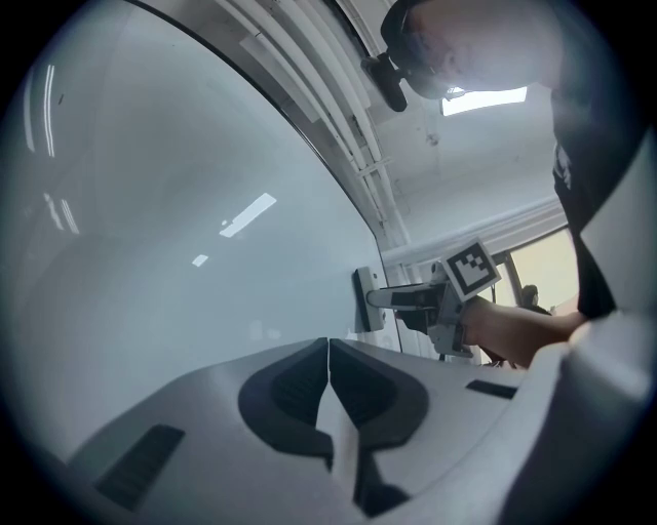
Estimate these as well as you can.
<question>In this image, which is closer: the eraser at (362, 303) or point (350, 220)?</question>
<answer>The eraser at (362, 303)</answer>
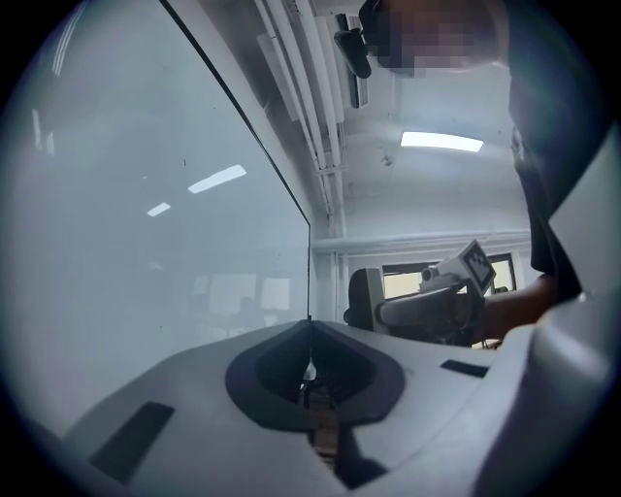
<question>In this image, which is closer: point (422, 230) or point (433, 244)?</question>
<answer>Point (433, 244)</answer>
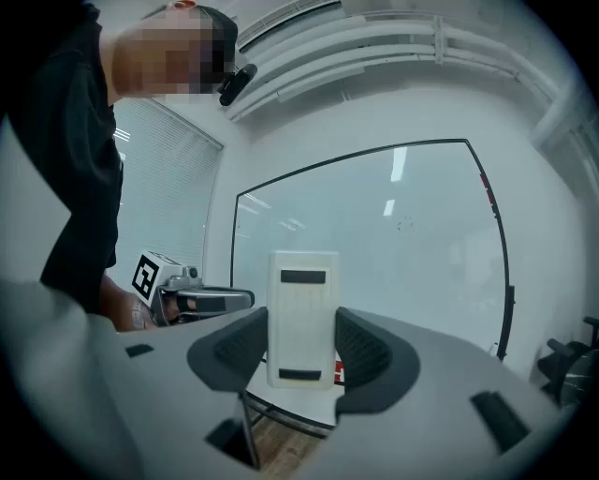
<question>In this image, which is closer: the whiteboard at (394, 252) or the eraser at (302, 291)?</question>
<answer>The eraser</answer>
